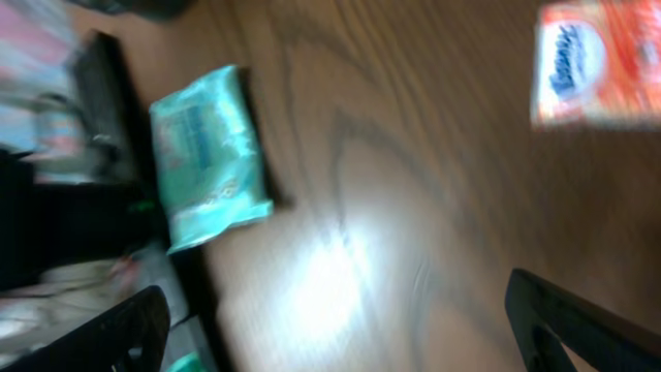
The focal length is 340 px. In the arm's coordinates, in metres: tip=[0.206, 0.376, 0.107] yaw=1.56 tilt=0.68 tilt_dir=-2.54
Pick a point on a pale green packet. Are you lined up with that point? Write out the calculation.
Pale green packet: pixel (214, 199)
Going straight down, the gripper lands at: (410, 262)
Offset right in the picture ≈ -0.132 m
Offset up in the picture ≈ 0.039 m
Picture right, in the arm's axes = (cos(yaw), sin(yaw)) = (cos(1.56), sin(1.56)) = (0.011, 1.000)
Picture up, in the arm's axes = (-sin(yaw), cos(yaw)) = (-1.000, 0.011)
Move = offset right × picture right + offset up × picture up = -0.132 × (0.011, 1.000) + 0.039 × (-1.000, 0.011) = (-0.040, -0.132) m
Target = tip + move = (0.206, 0.376) + (-0.040, -0.132) = (0.166, 0.244) m
Length of the move = √((-0.040)² + (-0.132)²) = 0.138 m
Lined up (within 0.02 m)? 0.138 ≥ 0.02, so no
